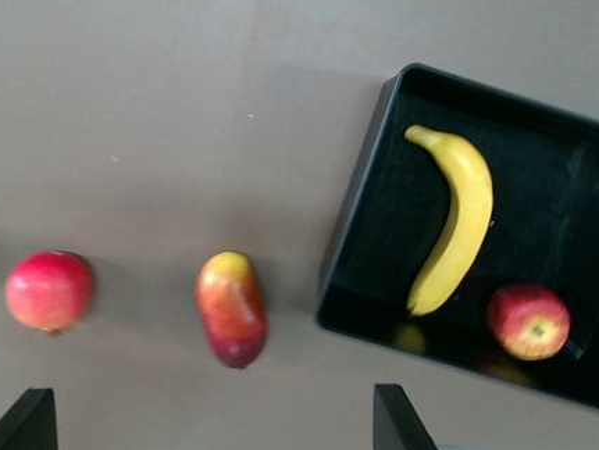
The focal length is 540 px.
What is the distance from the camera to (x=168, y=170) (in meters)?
0.54

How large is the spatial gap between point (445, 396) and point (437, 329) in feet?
0.35

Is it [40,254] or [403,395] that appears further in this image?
[40,254]

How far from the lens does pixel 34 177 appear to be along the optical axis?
1.750ft

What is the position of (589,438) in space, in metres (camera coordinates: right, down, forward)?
(0.322, 0.237, 0.642)

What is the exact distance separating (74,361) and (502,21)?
0.57 meters

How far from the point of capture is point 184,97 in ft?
1.71

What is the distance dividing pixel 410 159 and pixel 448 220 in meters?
0.07

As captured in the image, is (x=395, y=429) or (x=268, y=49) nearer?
(x=395, y=429)

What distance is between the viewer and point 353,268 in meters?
0.57

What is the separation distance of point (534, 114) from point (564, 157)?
10.7 centimetres

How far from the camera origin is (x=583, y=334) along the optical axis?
0.60 metres

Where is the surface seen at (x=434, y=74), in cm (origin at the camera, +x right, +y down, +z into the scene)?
(10.7, -12.1, 43.6)

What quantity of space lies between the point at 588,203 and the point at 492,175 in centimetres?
10.3

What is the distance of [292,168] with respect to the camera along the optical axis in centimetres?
54.6

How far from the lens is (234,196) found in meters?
0.55

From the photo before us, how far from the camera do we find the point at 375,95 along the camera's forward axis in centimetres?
53.3

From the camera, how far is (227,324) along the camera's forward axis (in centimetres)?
53.1

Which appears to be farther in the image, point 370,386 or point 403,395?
point 370,386

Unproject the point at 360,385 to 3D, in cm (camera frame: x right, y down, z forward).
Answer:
(6.6, 17.7, 61.3)

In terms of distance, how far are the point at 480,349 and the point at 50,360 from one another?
17.92 inches

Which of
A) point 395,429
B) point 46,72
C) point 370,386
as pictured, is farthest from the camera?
point 370,386

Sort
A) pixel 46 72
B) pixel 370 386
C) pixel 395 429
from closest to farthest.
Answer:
pixel 395 429 → pixel 46 72 → pixel 370 386
